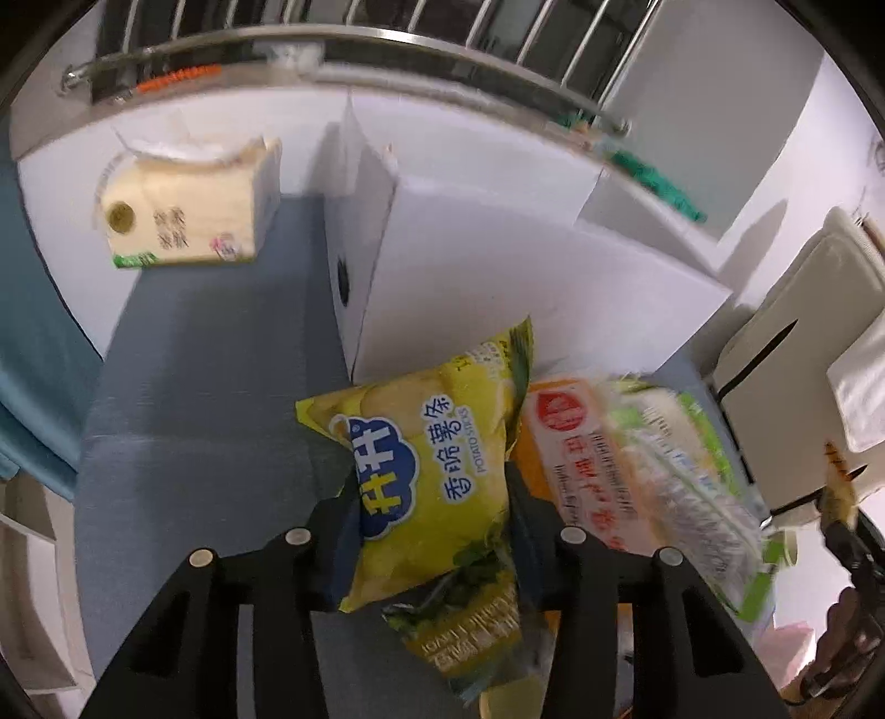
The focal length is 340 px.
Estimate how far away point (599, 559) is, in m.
0.065
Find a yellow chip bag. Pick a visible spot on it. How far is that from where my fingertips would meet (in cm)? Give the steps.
Where the fingertips would meet: pixel (435, 471), depth: about 13.1 cm
Yellow chip bag: pixel (431, 438), depth: about 10.8 cm
Ahead = object depth - fingertip depth = 10.8 - 13.1 = -2.3 cm
Right of the fingertips: about -0.1 cm
Down from the fingertips: about -1.7 cm
Straight-line distance = sqrt(ahead^2 + right^2 + down^2) = sqrt((-2.3)^2 + (-0.1)^2 + (-1.7)^2) = 2.9 cm
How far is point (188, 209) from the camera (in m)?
0.157
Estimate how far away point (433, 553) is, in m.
0.098
